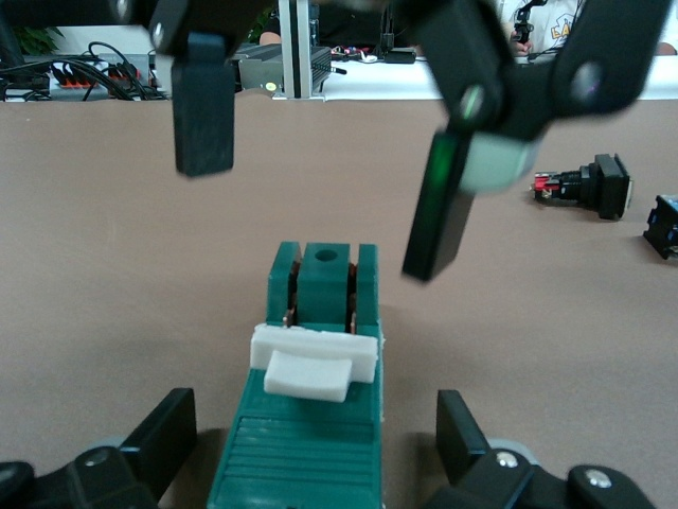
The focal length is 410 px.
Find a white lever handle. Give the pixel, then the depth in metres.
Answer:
(314,360), 0.121 metres

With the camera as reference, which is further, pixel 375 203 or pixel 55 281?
pixel 375 203

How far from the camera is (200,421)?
155 millimetres

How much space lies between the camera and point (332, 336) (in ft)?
0.417

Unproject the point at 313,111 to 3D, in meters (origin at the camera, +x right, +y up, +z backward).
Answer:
(-0.041, 0.208, -0.579)

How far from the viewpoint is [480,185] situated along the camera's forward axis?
0.113 metres

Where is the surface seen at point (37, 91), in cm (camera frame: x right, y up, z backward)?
(-53.4, 29.3, -71.3)

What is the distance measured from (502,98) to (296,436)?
105 mm

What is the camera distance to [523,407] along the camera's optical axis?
160 mm

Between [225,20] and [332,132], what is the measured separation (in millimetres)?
366

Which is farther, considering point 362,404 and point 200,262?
point 200,262

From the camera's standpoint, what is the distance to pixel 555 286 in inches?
8.99

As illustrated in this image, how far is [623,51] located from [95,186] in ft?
1.259

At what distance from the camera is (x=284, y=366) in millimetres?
116

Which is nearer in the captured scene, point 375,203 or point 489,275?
point 489,275

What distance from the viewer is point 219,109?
0.503 ft

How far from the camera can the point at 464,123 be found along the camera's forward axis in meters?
0.107

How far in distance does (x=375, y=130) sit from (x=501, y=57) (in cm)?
40.9
